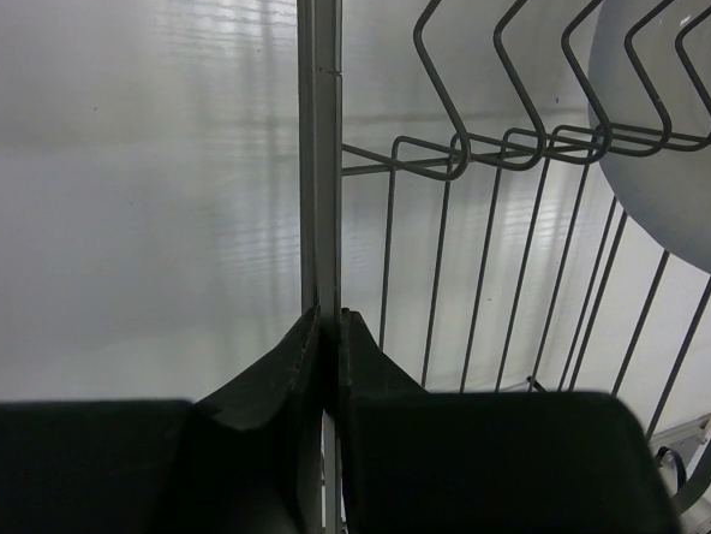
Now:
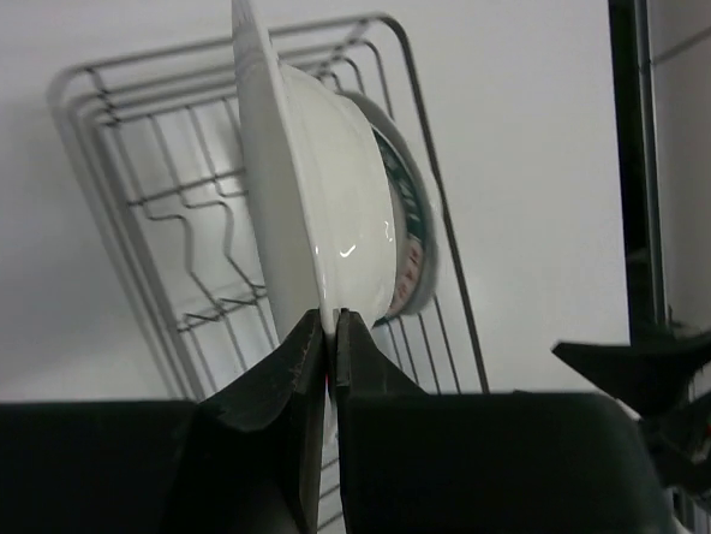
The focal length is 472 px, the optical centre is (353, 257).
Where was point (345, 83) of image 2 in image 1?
out of view
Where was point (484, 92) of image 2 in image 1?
out of view
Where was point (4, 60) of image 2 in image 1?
out of view
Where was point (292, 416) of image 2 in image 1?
on the gripper
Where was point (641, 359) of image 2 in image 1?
moved
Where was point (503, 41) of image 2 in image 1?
out of view
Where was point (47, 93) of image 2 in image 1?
out of view
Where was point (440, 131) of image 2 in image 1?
out of view
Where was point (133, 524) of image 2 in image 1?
on the gripper
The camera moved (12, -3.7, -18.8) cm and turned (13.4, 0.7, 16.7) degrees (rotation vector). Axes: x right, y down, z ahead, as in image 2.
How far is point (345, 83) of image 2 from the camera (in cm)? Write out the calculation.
Same point in image 1: out of view, so can't triangulate
Estimated depth ≈ 46.2 cm
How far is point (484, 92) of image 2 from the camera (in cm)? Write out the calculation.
Same point in image 1: out of view, so can't triangulate
Estimated depth ≈ 54.7 cm
